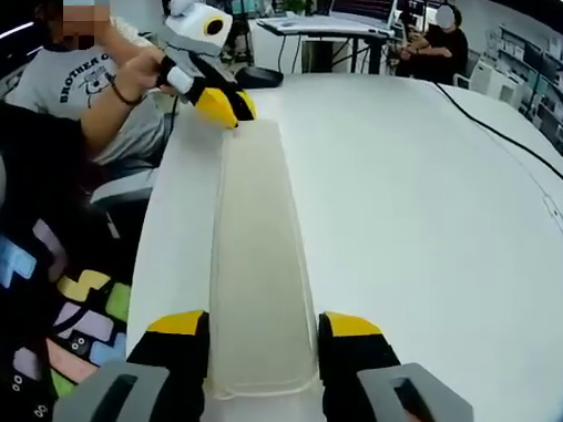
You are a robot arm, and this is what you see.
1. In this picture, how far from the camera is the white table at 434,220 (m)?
Depth: 0.185 meters.
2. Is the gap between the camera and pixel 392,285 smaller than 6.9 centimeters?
No
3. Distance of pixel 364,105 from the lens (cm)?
33.9 centimeters from the camera.
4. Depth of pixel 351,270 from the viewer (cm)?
Pixel 351,270 sits about 16.0 centimeters away.
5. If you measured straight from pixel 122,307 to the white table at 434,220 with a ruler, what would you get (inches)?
Close to 12.0 inches.
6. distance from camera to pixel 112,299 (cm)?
Roughly 16.8 centimeters from the viewpoint.
